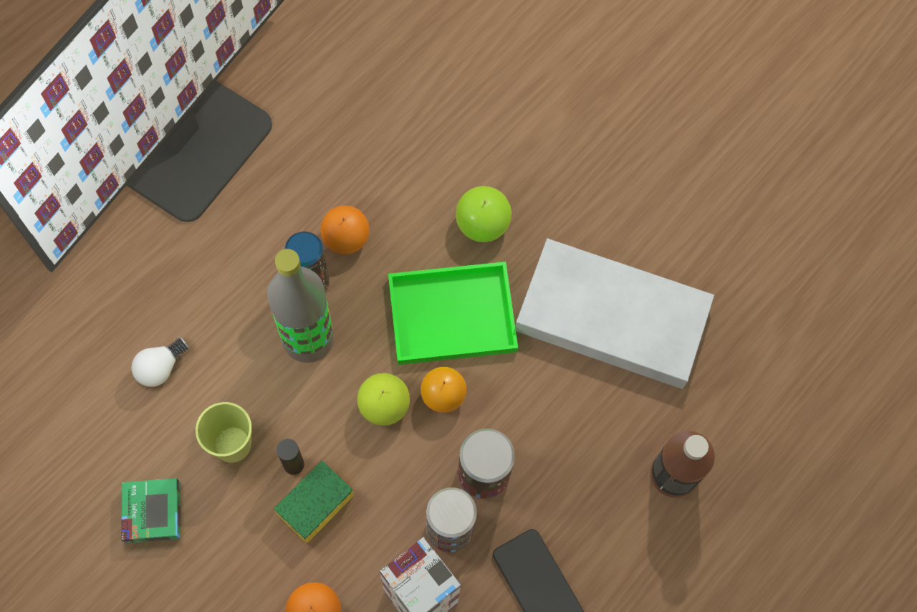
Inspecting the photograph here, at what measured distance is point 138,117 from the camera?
5.820ft

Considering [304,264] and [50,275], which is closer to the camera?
[304,264]

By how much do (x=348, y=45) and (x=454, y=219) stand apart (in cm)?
34.7

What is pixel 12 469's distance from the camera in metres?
1.802

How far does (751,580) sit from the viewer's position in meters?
1.772

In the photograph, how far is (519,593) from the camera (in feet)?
5.744

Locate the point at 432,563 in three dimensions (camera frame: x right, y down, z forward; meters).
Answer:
(-0.032, 0.318, 1.581)

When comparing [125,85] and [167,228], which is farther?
[167,228]

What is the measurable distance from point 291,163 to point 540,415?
548 mm

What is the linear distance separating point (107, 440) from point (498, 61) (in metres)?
0.839

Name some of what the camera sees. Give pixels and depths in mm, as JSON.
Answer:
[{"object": "sponge", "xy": [314, 501], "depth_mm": 1758}, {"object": "can", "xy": [486, 463], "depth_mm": 1708}]

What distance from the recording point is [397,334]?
1863mm

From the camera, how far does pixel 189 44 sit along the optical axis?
5.849 ft

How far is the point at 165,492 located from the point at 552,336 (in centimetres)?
58.8

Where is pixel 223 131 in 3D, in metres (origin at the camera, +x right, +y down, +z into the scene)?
(-0.364, -0.270, 1.982)

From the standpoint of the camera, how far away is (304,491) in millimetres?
1763

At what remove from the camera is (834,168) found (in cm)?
199.6

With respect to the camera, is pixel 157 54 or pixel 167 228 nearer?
pixel 157 54
